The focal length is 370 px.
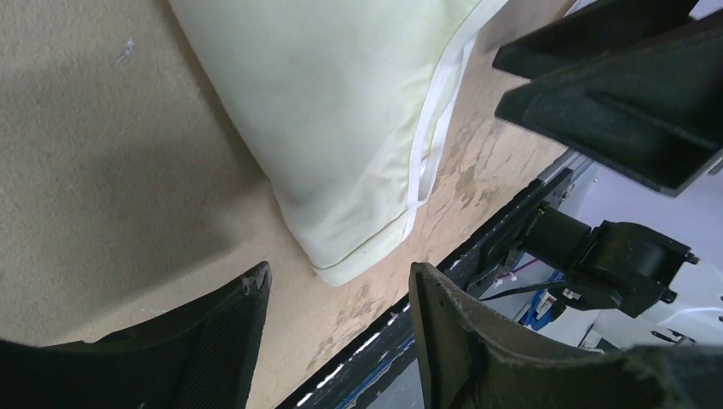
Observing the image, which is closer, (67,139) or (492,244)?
(67,139)

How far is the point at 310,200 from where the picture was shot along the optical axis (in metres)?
0.15

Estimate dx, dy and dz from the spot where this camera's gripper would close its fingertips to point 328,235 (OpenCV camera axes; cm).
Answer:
(-1.0, -1.2, 2.3)

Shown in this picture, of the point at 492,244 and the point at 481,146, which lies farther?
the point at 492,244

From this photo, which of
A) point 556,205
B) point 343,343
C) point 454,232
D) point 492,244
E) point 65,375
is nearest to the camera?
point 65,375

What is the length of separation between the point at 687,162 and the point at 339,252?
0.506ft

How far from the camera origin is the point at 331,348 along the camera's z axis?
0.27 meters

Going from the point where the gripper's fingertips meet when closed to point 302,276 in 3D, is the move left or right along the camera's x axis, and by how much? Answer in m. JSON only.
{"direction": "left", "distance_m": 0.027}

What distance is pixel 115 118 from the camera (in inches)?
3.98

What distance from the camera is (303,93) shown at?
123mm

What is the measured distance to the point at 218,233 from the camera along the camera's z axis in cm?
14.5

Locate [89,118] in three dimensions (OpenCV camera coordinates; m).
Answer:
(-0.074, -0.024, 0.097)

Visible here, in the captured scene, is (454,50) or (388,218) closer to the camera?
(454,50)

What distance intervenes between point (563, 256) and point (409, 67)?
34.1 cm

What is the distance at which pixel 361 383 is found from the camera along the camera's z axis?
1.092 feet

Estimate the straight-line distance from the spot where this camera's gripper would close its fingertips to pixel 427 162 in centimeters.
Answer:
8.6

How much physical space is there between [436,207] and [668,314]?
10.08 inches

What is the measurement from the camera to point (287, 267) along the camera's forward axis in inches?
7.32

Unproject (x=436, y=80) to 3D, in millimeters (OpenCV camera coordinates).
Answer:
(33, -61, 174)

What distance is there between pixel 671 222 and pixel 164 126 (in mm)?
748

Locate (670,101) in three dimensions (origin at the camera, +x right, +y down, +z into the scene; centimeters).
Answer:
(11.9, -4.1, 14.1)

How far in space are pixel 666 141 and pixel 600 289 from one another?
0.27 meters

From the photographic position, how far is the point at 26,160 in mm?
92

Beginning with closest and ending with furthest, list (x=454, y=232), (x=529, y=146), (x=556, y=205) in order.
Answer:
1. (x=454, y=232)
2. (x=529, y=146)
3. (x=556, y=205)

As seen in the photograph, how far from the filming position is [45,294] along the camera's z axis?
0.11 metres

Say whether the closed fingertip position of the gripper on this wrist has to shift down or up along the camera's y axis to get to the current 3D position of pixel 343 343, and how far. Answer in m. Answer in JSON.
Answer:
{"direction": "down", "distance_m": 0.077}

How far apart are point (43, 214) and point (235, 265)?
0.07 metres
